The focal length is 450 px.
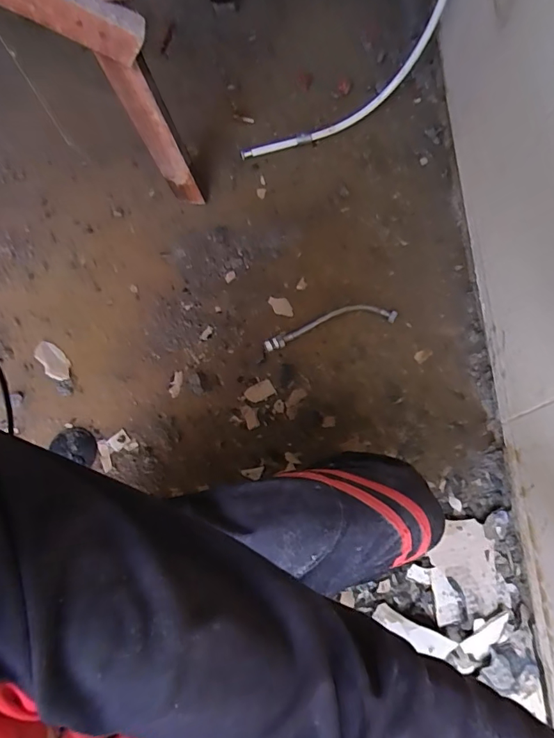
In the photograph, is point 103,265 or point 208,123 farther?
point 208,123

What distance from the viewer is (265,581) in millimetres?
239

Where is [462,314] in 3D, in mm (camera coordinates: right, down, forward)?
(329, -97, 807)

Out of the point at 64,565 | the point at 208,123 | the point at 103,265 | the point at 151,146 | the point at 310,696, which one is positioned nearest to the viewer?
the point at 64,565

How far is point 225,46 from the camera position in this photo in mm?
930

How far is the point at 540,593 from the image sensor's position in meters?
0.60

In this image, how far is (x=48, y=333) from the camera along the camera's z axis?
0.83 metres

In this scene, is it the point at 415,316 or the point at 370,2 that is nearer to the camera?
the point at 415,316

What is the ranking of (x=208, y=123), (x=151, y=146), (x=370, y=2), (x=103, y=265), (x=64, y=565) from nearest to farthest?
(x=64, y=565) < (x=151, y=146) < (x=103, y=265) < (x=208, y=123) < (x=370, y=2)

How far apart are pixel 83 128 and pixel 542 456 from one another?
1.25 metres

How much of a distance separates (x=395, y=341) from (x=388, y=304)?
0.07 m

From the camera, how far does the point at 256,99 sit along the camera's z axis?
943 mm

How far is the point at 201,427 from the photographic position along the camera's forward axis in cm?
77.4

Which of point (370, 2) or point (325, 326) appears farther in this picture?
point (370, 2)

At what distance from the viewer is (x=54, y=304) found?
84.0cm

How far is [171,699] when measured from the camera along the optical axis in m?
0.18

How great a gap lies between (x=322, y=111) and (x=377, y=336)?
0.49m

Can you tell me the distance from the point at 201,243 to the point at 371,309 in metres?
0.34

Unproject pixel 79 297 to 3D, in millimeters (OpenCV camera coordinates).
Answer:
(-366, -134, 844)

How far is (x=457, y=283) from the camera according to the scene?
82.7 centimetres

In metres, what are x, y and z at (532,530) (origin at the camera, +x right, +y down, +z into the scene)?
(0.349, 0.221, 0.621)

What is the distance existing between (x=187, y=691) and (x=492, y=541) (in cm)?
63.4

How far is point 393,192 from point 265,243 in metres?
0.27
